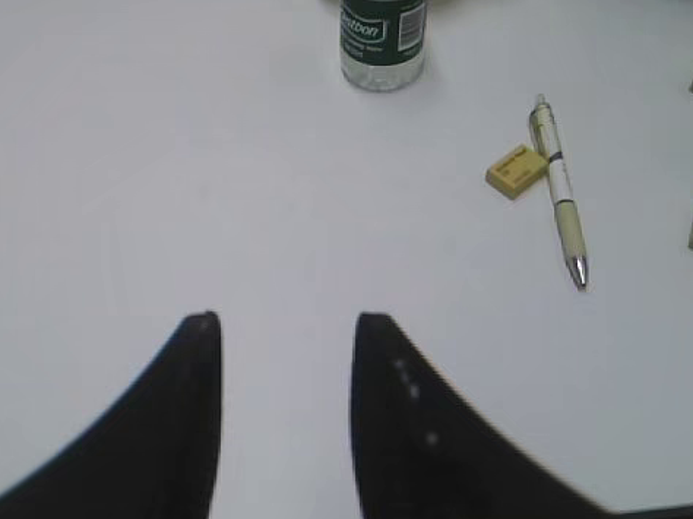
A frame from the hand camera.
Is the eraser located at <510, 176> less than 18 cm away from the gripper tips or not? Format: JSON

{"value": false}

